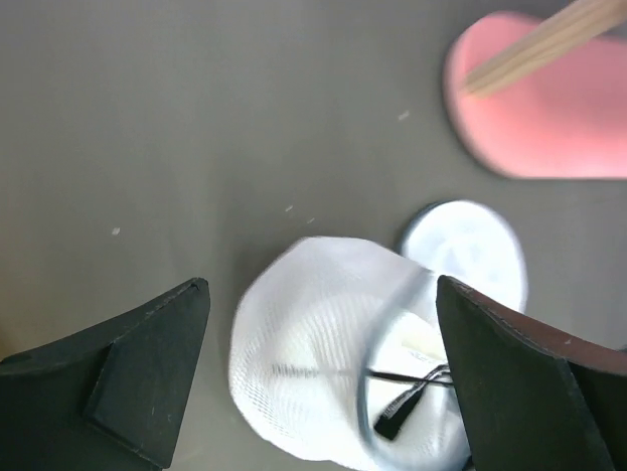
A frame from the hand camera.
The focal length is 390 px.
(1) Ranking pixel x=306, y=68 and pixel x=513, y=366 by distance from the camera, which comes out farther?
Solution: pixel x=306, y=68
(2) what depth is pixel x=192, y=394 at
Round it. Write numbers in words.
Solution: twenty-eight centimetres
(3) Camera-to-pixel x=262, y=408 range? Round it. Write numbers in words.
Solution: twenty-four centimetres
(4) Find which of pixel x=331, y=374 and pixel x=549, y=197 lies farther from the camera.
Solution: pixel x=549, y=197
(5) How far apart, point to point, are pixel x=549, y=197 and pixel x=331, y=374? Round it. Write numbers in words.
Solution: thirty-nine centimetres
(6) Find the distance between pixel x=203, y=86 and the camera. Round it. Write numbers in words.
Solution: thirty-two centimetres
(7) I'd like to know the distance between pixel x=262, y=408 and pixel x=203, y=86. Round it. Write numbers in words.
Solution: twenty-five centimetres
